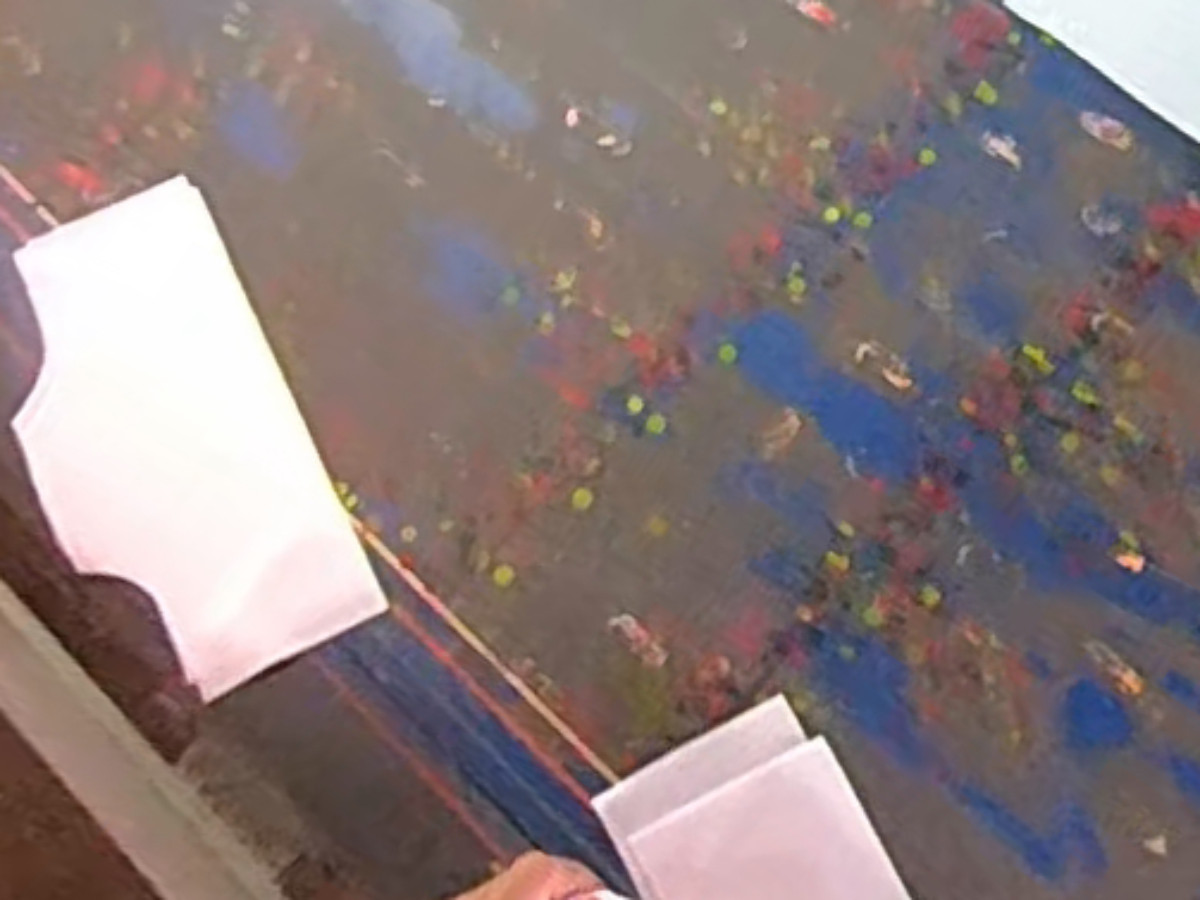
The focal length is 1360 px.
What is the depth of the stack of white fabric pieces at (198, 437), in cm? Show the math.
Opposite edges: (56, 226), (260, 674)
Physical size ≈ 26.9 cm
Apparent size = √((260 − 56)² + (674 − 226)²) = 492 px
Distance from the camera = focal length × physical size ÷ apparent size = 1360 × 26.9 ÷ 492 = 74.4 cm
